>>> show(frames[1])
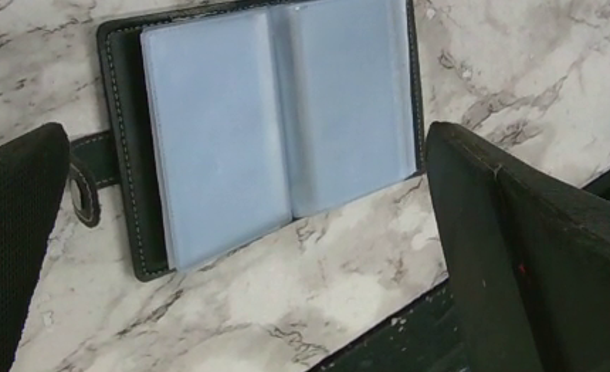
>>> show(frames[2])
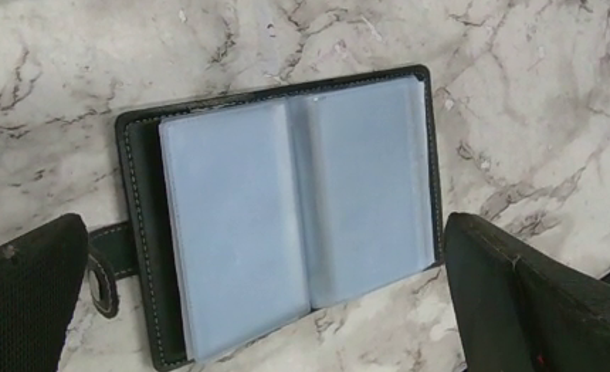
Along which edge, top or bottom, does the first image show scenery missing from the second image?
bottom
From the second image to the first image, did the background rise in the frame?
yes
